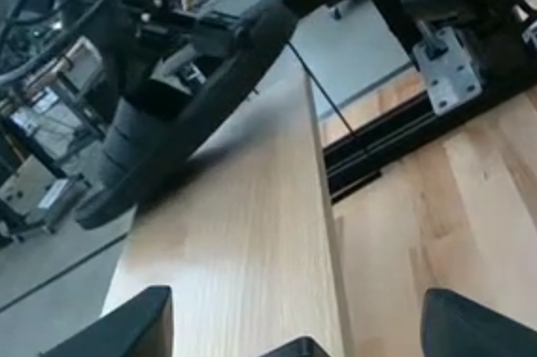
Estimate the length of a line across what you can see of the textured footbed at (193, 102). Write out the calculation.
True span ≈ 26.2 cm
Edge pixels: (76, 214), (290, 11)
Span in the image = √((290 - 76)² + (214 - 11)²) = 295 px
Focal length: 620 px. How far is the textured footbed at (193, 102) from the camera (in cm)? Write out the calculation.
Depth = focal length · true span / span in the image = 620 · 26.2 / 295 = 55.1 cm
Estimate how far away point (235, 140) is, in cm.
55.0
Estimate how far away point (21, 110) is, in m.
4.564
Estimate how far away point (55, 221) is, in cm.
444.1
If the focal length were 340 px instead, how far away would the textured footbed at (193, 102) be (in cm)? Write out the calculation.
Depth = focal length · true span / span in the image = 340 · 26.2 / 295 = 30.2 cm
